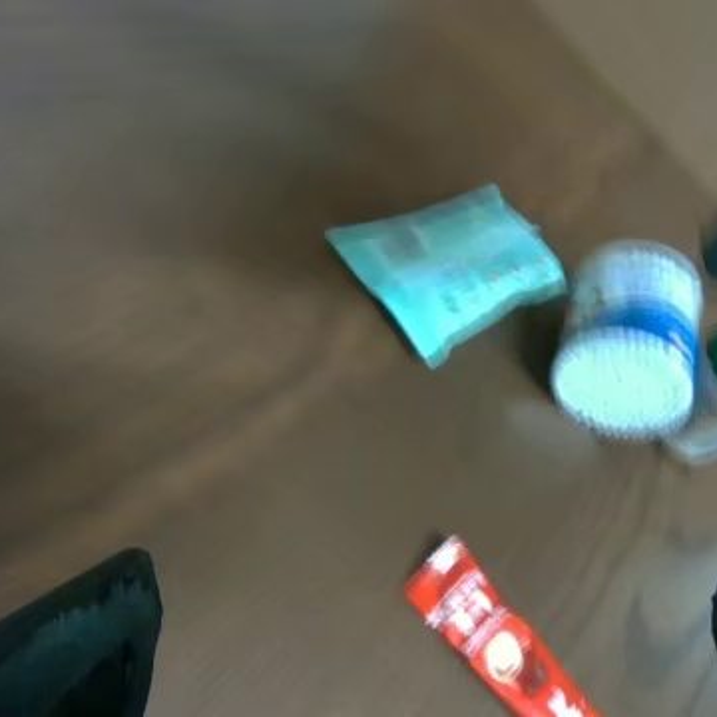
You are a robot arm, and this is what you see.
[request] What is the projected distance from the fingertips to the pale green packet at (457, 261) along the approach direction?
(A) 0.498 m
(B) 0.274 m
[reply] B
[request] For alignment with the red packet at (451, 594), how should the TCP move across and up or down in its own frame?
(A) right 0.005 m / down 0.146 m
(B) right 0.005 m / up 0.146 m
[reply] A
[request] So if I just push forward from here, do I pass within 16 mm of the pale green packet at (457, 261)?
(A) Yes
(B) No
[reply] B
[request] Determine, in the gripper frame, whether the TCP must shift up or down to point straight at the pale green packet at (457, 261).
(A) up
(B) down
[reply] B
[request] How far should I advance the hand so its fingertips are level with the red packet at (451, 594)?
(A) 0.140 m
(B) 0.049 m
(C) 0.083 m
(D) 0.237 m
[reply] A
